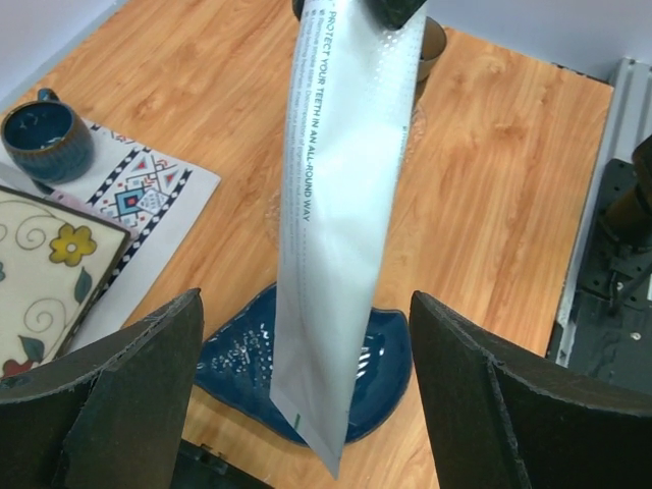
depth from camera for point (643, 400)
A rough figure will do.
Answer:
about 0.07 meters
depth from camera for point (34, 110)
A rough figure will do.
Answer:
about 0.48 meters
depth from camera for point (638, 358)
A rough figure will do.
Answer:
about 0.46 meters
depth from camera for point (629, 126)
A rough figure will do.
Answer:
about 0.61 meters
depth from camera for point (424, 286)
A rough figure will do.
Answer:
about 0.48 meters
